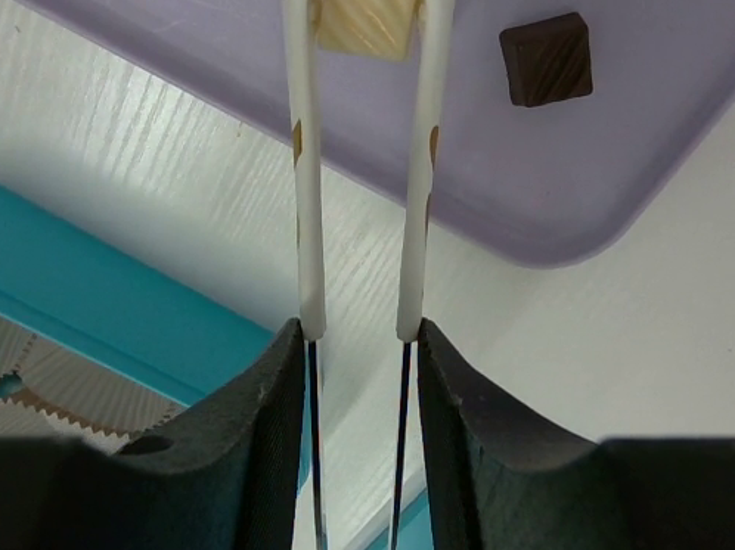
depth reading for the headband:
No headband in view
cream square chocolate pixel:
(368, 3)
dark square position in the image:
(546, 58)
